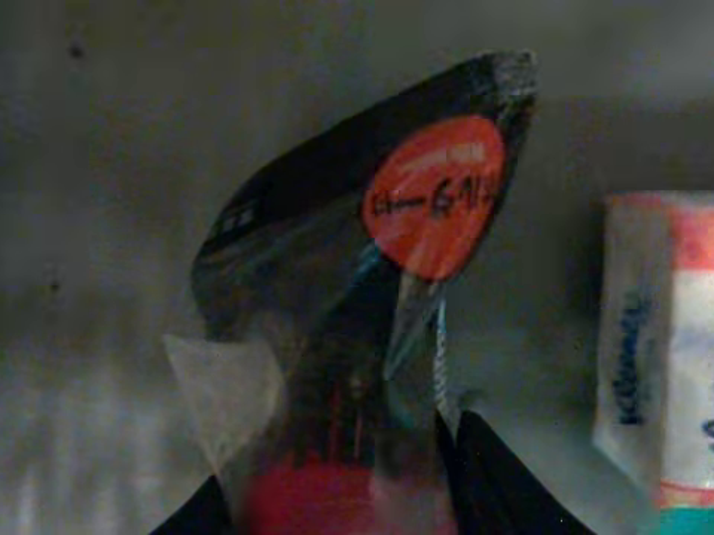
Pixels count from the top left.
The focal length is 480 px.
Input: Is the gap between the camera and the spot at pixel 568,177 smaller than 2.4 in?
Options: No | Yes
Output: No
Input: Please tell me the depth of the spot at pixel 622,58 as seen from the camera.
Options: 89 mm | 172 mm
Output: 89 mm
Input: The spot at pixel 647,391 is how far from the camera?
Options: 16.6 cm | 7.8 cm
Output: 7.8 cm
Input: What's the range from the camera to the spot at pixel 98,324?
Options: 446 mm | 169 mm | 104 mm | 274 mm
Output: 104 mm
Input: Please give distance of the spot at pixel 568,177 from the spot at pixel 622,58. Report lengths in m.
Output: 0.024 m
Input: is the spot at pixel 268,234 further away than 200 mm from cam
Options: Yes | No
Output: No
